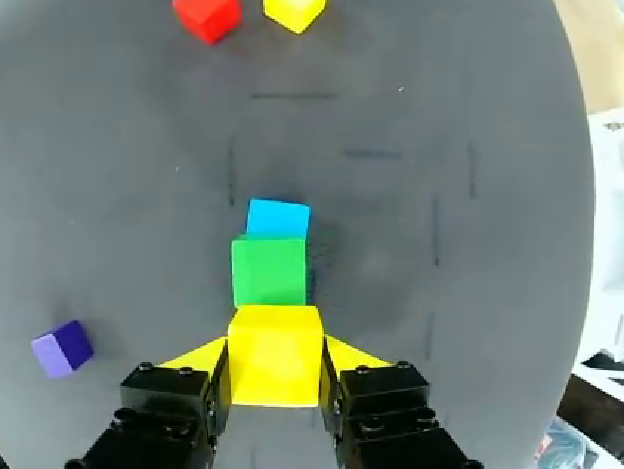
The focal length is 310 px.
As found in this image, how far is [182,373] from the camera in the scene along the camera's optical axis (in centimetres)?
7.1

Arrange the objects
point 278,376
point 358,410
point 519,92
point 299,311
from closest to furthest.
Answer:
point 358,410, point 278,376, point 299,311, point 519,92

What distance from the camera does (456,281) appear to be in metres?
0.200

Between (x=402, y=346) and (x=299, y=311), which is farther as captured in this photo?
(x=402, y=346)

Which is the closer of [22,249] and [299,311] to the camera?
[299,311]

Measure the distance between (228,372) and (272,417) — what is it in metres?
0.131

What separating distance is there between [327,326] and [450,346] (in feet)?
0.316

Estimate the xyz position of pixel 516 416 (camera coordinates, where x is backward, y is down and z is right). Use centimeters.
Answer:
(-22.3, 18.1, 20.9)

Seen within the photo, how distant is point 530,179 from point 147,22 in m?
0.311

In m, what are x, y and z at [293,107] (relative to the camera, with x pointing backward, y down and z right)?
(-0.179, -0.077, -0.010)

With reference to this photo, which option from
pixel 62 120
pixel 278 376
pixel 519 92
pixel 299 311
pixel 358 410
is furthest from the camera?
pixel 519 92

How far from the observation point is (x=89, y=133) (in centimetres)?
16.3

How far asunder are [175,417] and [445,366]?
0.204 m

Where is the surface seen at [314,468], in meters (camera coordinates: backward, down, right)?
(-0.201, 0.188, 0.006)

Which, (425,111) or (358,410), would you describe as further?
(425,111)

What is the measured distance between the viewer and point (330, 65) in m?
0.179

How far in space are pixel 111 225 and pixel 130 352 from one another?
0.088 meters

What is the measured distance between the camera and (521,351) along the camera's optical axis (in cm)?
21.5

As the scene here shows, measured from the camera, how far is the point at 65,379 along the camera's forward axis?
0.564 feet

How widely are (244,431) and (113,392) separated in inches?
4.08

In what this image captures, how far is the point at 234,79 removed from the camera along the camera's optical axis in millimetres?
173

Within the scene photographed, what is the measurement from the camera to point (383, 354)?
0.649ft

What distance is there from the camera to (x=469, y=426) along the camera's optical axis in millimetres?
215
